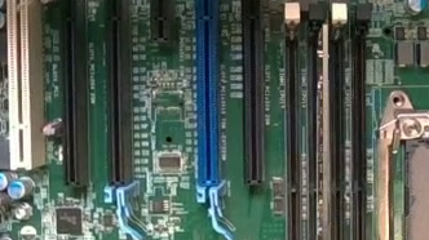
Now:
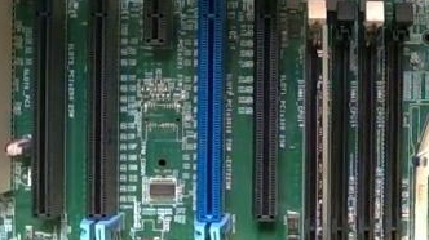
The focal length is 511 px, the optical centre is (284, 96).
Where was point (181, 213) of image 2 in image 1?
[185, 180]
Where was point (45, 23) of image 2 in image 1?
[70, 26]
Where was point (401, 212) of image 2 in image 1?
[366, 176]
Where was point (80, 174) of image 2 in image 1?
[102, 150]
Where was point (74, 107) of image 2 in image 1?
[95, 95]
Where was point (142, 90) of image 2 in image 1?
[151, 80]
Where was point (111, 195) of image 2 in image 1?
[128, 166]
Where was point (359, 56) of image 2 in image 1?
[329, 48]
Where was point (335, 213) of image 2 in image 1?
[312, 177]
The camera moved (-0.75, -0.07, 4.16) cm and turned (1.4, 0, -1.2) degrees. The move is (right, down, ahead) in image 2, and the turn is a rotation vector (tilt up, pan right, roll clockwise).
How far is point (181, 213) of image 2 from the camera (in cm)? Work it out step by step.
In image 1: (185, 180)
Lens distortion: small
Without the rotation = (185, 180) rotated by (-1.4, 0, 1.2) degrees = (183, 191)
Parallax in y = 191 - 213 = -22 px
Pixels from centre = 191 - 96 = 95 px
Depth = (focal length · move down - pixels from centre · move ahead) / parallax = (511 · (-0.07) - 95 · 4.16) / (-22) = (-35.77 - 395.2) / (-22) = -430.97 / (-22) = 19.6 cm
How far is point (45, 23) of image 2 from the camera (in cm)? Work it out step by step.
In image 1: (70, 26)
Lens distortion: small
Without the rotation = (70, 26) rotated by (-1.4, 0, 1.2) degrees = (72, 34)
Parallax in x = 72 - 45 = 27 px
Pixels from centre = 72 - 284 = -212 px
Depth = (focal length · move right - pixels from centre · move ahead) / parallax = (511 · (-0.75) - (-212) · 4.16) / 27 = (-383.25 - (-881.92)) / 27 = 498.67 / 27 = 18.5 cm
